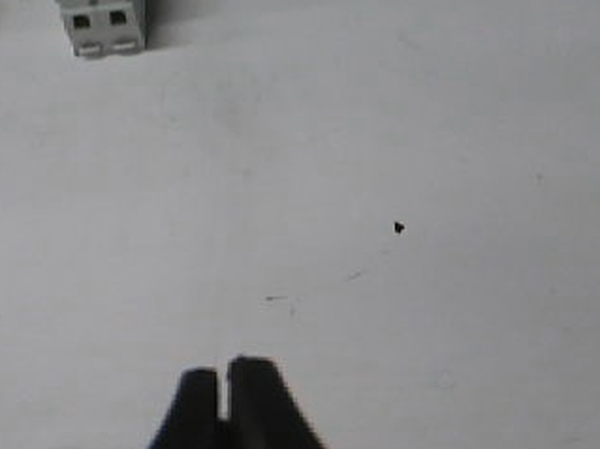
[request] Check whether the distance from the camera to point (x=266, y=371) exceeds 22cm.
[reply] no
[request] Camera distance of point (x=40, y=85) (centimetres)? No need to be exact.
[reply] 43cm
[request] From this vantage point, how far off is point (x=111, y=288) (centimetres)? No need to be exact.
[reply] 36cm
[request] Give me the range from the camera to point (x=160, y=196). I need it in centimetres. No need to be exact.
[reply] 39cm
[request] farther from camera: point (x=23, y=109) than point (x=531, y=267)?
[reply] yes
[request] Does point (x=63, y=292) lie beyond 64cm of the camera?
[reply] no
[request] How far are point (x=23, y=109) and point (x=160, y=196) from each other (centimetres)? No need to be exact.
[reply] 9cm
